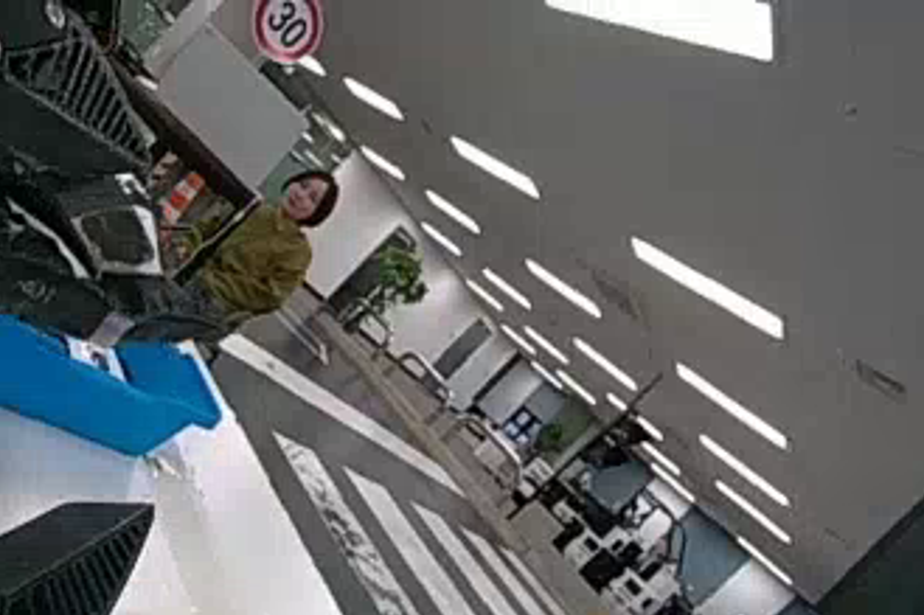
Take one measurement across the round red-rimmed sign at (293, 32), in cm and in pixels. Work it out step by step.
Real size ≈ 40.7 cm
Endpoints: (254, 32), (321, 32)
Apparent size = 321 − 254 = 67 px
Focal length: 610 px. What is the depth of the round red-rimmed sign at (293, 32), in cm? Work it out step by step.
Distance = focal length × real size / apparent size = 610 × 40.7 / 67 = 370.6 cm
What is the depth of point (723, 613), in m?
8.501
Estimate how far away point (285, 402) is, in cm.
426.4
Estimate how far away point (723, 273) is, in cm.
404.7
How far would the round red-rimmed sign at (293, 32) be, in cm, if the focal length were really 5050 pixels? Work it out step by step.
Distance = focal length × real size / apparent size = 5050 × 40.7 / 67 = 3067.7 cm
